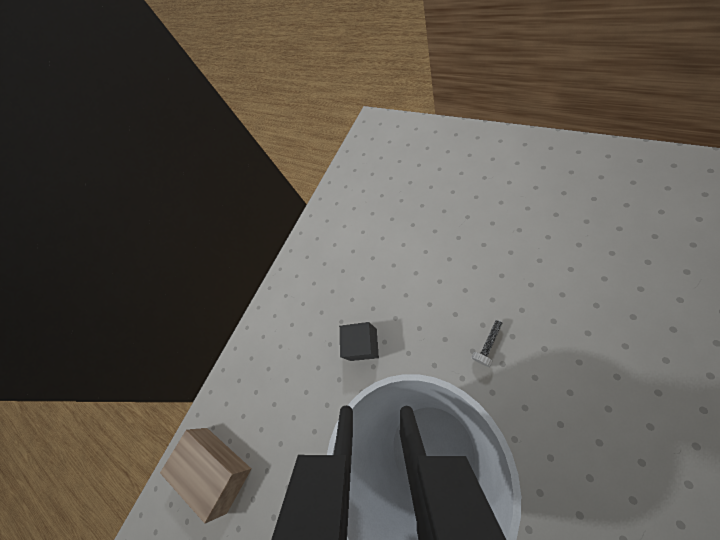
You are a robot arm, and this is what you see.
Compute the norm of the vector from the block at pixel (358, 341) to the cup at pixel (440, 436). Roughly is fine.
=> 89 mm
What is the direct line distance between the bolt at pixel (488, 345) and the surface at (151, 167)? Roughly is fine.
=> 524 mm
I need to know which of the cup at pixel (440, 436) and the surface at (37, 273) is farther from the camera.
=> the surface at (37, 273)
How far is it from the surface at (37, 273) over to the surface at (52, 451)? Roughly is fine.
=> 1361 mm
